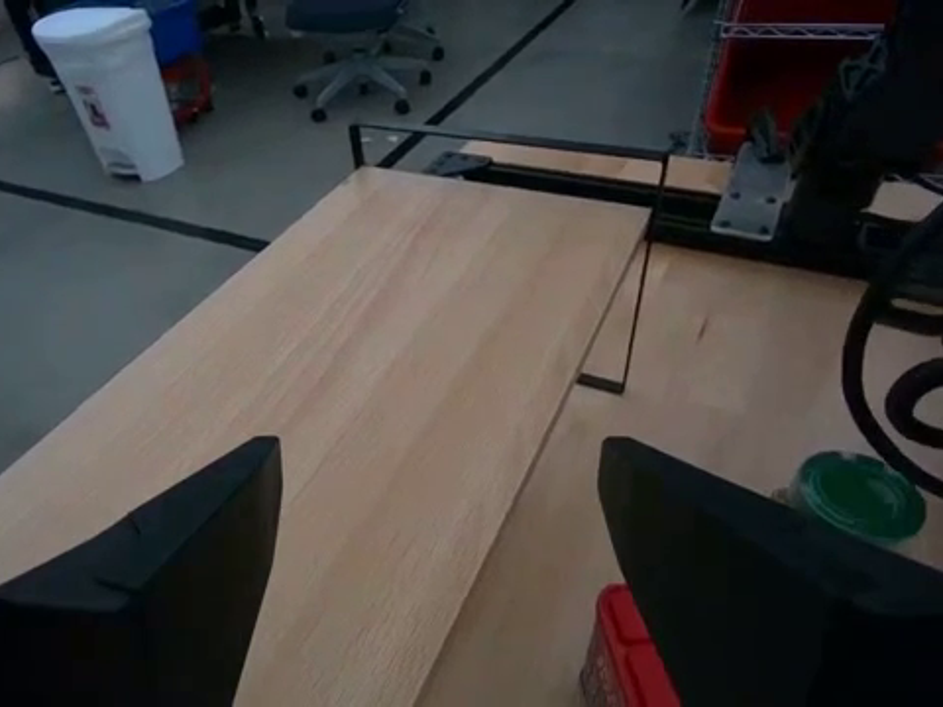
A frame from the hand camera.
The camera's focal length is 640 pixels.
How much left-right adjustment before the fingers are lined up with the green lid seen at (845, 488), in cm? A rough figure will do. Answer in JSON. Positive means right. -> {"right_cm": 18}
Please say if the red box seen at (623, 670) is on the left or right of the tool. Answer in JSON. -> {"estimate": "right"}
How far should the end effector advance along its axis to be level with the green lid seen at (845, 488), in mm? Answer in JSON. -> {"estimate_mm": 134}
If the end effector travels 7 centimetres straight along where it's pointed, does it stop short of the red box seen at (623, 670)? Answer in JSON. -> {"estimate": true}
